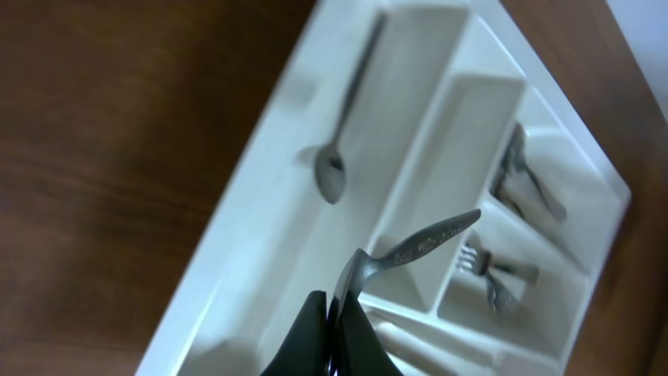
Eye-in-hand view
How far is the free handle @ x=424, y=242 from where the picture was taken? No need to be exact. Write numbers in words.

Thirteen centimetres.

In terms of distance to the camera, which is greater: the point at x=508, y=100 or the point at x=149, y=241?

The point at x=508, y=100.

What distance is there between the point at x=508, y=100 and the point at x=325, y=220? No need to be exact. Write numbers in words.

Seventeen centimetres.

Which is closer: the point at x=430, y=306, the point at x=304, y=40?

The point at x=304, y=40.

